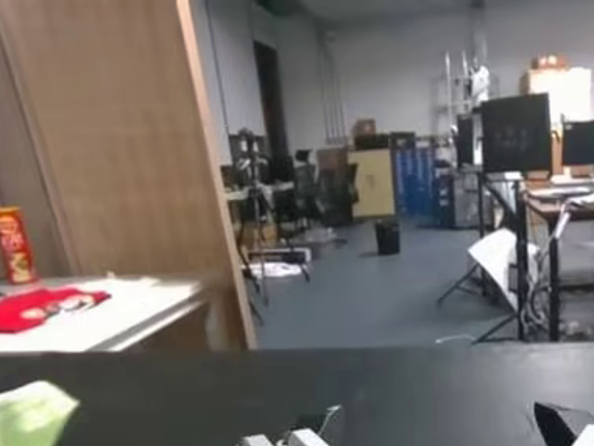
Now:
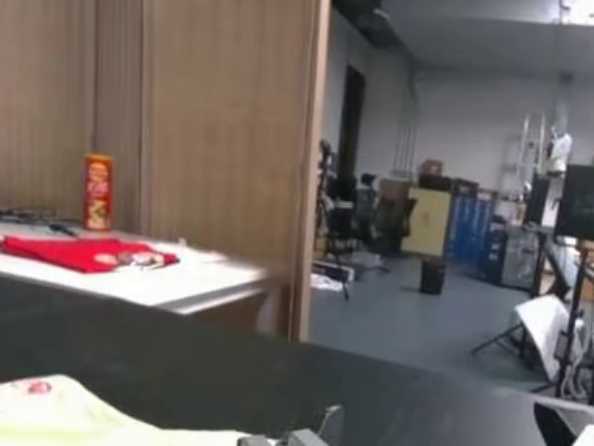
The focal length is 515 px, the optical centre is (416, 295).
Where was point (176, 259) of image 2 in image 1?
[107, 295]
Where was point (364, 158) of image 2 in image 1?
[295, 133]
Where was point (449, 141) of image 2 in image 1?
[376, 95]
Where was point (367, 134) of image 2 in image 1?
[290, 109]
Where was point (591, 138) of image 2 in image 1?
[514, 60]
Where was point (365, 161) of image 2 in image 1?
[297, 136]
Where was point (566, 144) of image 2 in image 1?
[484, 76]
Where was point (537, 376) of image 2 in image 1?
[501, 310]
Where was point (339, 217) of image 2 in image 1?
[282, 200]
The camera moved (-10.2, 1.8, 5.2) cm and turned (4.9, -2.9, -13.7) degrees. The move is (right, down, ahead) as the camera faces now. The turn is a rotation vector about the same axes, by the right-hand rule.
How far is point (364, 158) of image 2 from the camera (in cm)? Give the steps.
Same point in image 1: (295, 133)
Lens distortion: small
Without the rotation = (295, 133) rotated by (-4.9, 2.9, 13.7) degrees = (360, 161)
Disparity in x = 360 − 364 = -4 px, too small to triangulate
Depth by eye ≈ 782.2 cm
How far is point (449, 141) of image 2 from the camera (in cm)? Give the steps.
Same point in image 1: (376, 95)
Lens distortion: small
Without the rotation = (376, 95) rotated by (-4.9, 2.9, 13.7) degrees = (445, 143)
Disparity in x = 445 − 449 = -4 px, too small to triangulate
Depth by eye ≈ 764.8 cm
